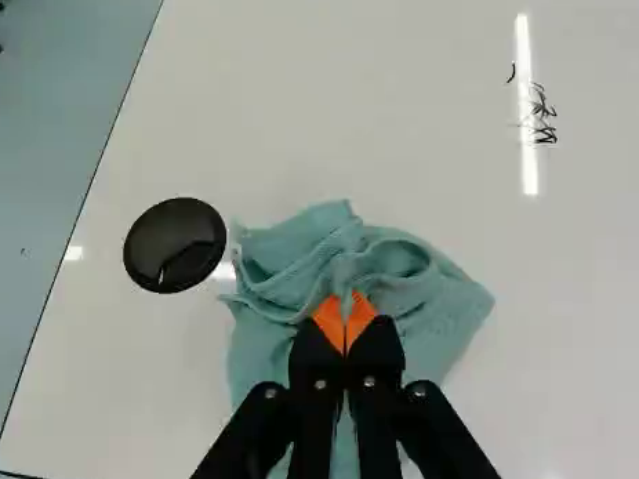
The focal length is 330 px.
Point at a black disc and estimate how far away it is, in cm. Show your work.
Position in the image: (175, 247)
Endpoints: (123, 245), (225, 245)
Span in the image = 225 - 123 = 102 px
Actual span ≈ 9.1 cm
Depth = focal length · actual span / span in the image = 330 · 9.1 / 102 = 29.4 cm
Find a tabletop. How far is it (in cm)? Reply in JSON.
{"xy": [304, 73], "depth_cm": 35.1}
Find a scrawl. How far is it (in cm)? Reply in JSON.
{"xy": [544, 116], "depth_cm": 33.1}
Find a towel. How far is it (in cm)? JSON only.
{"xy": [440, 298], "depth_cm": 21.3}
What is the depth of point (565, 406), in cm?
24.3
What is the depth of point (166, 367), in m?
0.254
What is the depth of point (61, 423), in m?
0.240
